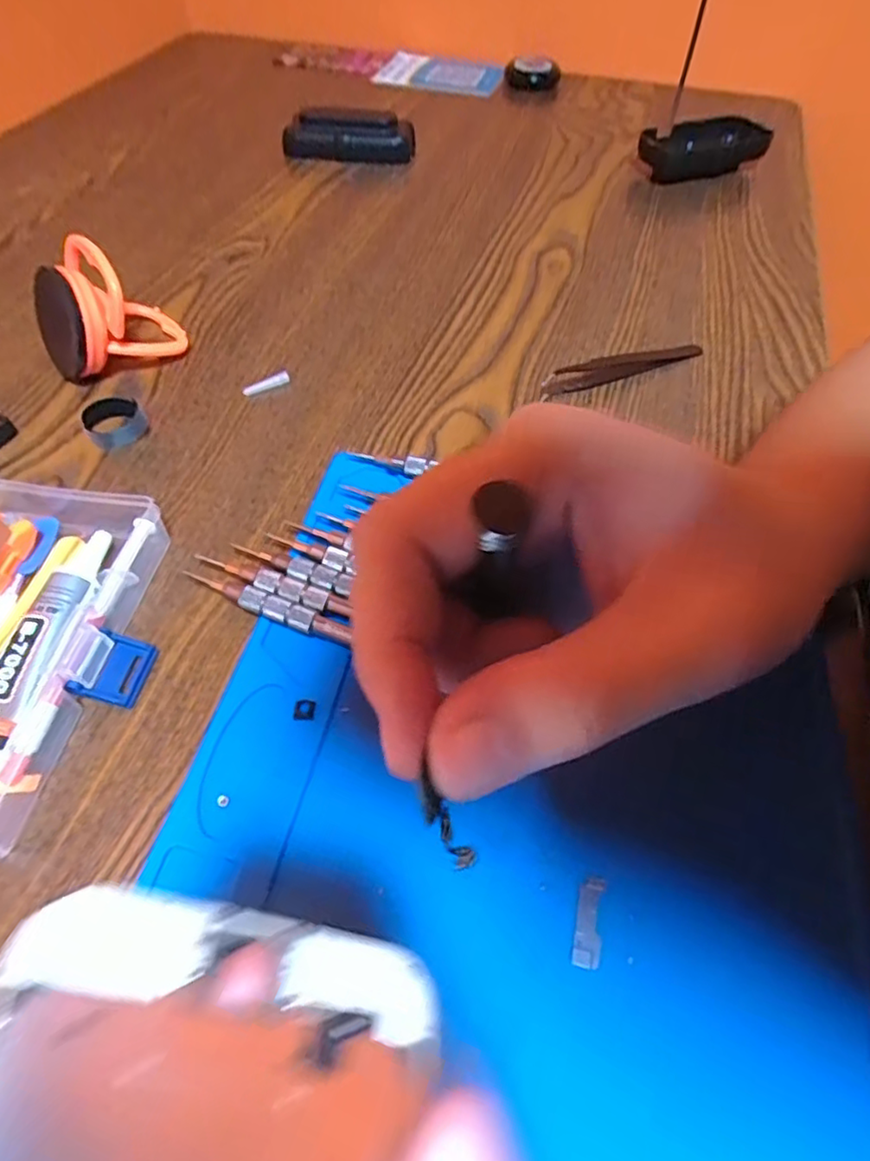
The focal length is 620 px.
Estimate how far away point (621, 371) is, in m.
0.352
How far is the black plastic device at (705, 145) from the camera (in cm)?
53.2
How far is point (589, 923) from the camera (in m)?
0.192
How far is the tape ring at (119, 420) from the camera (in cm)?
32.7
